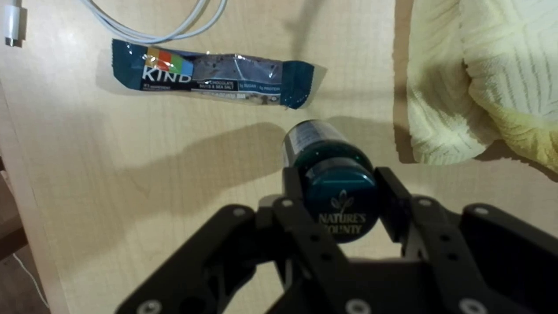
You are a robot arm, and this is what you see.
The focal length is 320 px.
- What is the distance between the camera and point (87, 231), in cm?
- I'd estimate 31.7 cm.
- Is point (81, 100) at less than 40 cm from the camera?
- Yes
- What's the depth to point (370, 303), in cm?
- Close to 7.1 cm.
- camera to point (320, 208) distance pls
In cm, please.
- Estimated at 15.0 cm.
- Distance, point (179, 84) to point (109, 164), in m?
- Roughly 0.111 m in a straight line.
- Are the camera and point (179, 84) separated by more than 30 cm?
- No
